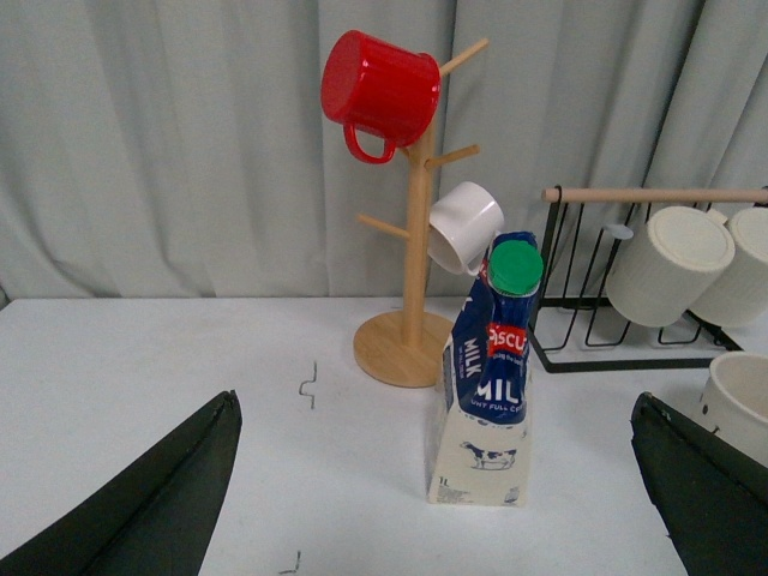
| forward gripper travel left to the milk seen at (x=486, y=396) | 5.4 inches |
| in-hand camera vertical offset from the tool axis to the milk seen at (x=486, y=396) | 4.9 inches down |
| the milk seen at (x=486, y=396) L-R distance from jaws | 2.1 inches right |
